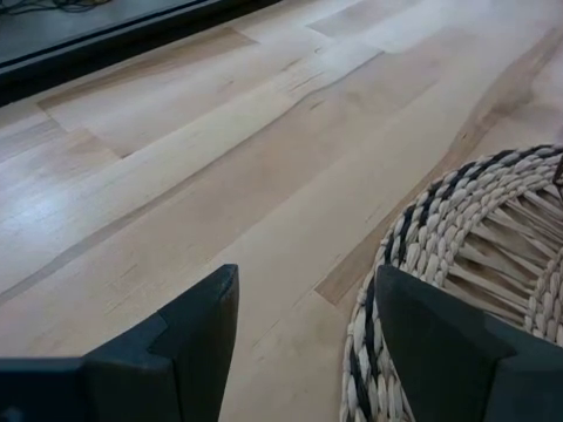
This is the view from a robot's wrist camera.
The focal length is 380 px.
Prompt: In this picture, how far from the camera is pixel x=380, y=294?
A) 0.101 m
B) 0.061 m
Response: A

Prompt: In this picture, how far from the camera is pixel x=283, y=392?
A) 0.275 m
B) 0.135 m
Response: B

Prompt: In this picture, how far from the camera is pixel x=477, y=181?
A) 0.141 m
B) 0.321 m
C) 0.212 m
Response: C

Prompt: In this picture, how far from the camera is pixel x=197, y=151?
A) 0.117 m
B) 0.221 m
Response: B

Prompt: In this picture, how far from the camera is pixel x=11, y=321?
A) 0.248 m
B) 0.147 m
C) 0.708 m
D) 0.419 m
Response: B

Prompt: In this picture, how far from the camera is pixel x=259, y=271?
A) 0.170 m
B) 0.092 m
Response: A

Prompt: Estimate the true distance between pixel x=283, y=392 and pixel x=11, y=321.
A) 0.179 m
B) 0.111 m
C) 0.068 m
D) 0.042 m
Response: B

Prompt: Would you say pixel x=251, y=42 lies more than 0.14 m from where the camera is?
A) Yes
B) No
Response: A

